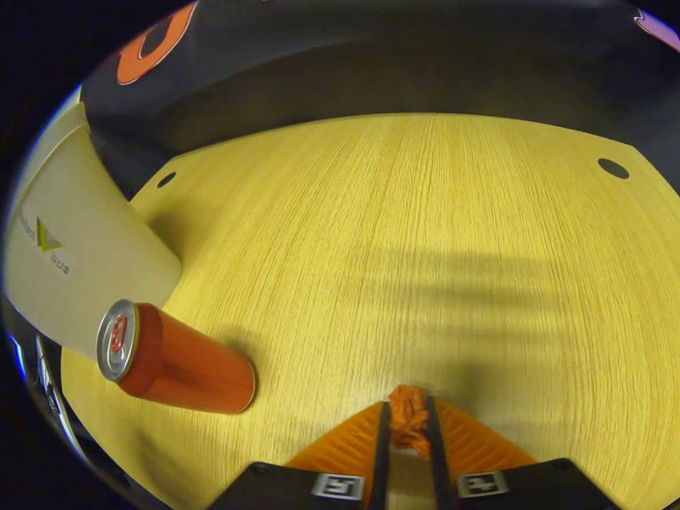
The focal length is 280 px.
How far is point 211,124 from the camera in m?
0.49

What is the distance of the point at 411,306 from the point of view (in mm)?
194

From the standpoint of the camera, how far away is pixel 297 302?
22.4 centimetres

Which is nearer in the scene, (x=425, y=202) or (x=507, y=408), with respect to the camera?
(x=507, y=408)

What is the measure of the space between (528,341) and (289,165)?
378 mm

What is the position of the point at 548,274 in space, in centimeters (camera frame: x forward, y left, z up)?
(17.7, -16.8, -1.4)

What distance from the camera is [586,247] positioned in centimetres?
17.9

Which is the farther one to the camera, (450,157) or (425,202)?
(450,157)

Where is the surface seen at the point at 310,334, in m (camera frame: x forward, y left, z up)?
(0.202, 0.025, -0.068)

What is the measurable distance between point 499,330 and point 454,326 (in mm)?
34

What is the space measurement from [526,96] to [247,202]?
0.47 metres

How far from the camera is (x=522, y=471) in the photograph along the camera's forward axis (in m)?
0.04

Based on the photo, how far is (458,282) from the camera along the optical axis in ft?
0.64

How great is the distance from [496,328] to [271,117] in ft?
1.80

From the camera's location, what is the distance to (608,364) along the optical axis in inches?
4.42

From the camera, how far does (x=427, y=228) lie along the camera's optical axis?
23.9 centimetres

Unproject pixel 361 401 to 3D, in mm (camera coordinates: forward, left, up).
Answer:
(160, -9, -110)

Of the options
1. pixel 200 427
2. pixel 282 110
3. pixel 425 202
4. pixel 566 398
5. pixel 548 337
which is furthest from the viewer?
pixel 282 110

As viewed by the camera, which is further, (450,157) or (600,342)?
(450,157)

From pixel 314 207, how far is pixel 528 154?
0.948 feet

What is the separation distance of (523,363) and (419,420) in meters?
0.09

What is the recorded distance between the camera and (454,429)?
0.09 meters

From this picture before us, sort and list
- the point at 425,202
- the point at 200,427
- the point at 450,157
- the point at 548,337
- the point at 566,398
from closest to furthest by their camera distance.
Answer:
the point at 566,398, the point at 548,337, the point at 200,427, the point at 425,202, the point at 450,157
